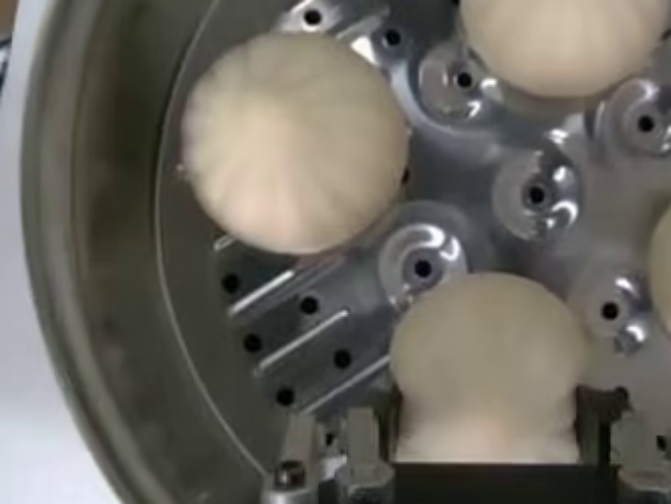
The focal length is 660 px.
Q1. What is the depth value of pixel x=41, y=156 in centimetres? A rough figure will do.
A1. The picture puts pixel x=41, y=156 at a depth of 19 cm.

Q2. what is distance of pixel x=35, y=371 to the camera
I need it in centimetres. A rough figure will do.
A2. Pixel x=35, y=371 has a depth from the camera of 41 cm.

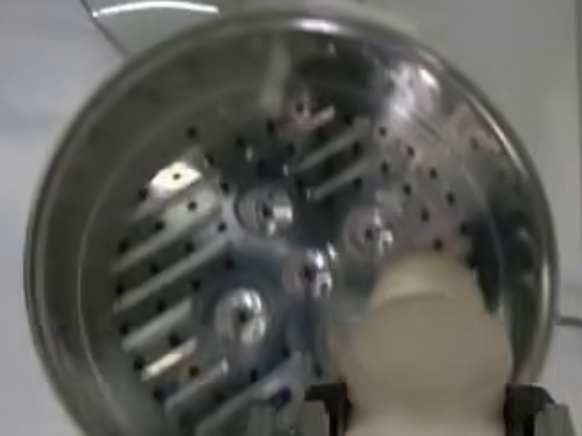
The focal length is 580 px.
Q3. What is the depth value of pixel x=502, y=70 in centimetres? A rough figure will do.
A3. The picture puts pixel x=502, y=70 at a depth of 61 cm.

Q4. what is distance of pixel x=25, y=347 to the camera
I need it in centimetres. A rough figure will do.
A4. Pixel x=25, y=347 has a depth from the camera of 51 cm.

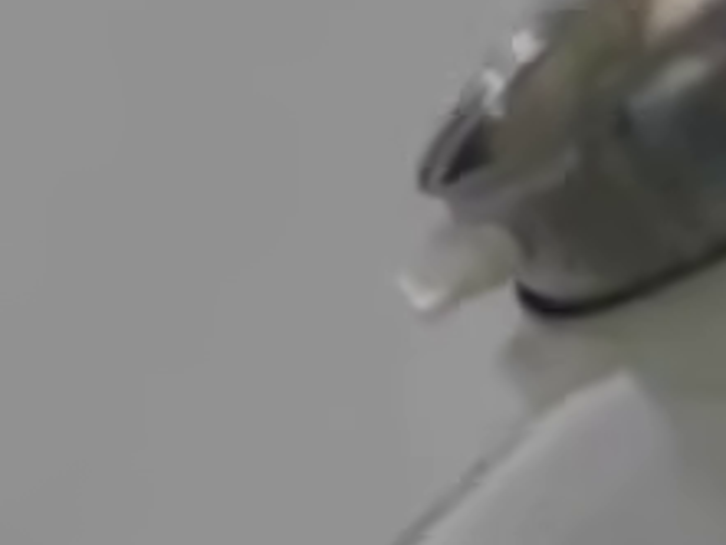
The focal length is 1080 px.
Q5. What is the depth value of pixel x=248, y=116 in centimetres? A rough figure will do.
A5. The picture puts pixel x=248, y=116 at a depth of 75 cm.

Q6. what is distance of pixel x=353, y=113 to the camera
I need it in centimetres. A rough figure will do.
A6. Pixel x=353, y=113 has a depth from the camera of 76 cm.

